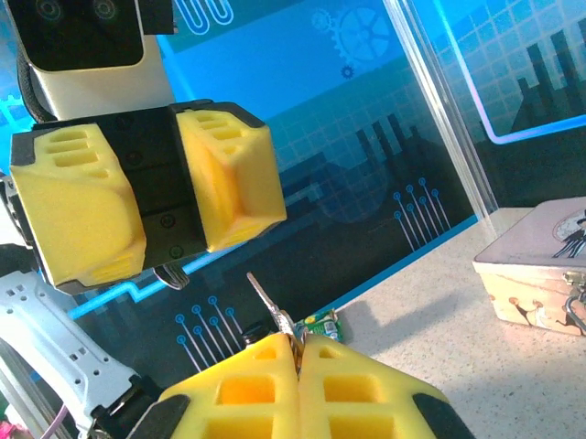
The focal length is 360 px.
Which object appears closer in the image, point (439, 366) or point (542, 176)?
point (439, 366)

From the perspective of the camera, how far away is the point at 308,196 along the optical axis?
78.4 cm

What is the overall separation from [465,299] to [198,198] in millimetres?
506

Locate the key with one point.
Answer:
(268, 302)

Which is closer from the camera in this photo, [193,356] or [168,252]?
[168,252]

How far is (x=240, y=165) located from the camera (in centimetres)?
10.1

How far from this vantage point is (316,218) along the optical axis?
79.1 centimetres

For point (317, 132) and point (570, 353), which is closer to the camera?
point (570, 353)

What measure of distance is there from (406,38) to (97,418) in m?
0.891

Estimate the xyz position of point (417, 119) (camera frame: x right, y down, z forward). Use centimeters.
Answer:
(29.0, -24.4, 83.8)

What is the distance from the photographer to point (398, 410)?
0.058 metres

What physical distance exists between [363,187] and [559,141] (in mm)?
373

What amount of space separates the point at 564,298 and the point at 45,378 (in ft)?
1.806

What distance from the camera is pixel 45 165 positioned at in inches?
3.76

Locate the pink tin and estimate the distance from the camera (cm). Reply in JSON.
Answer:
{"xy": [540, 262], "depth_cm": 37.9}

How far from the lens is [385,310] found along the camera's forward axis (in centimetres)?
62.8

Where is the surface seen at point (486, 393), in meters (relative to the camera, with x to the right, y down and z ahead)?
(0.196, 0.174, 0.362)

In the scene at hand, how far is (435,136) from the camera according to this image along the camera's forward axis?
851 millimetres

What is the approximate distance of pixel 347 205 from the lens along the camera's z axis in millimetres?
806
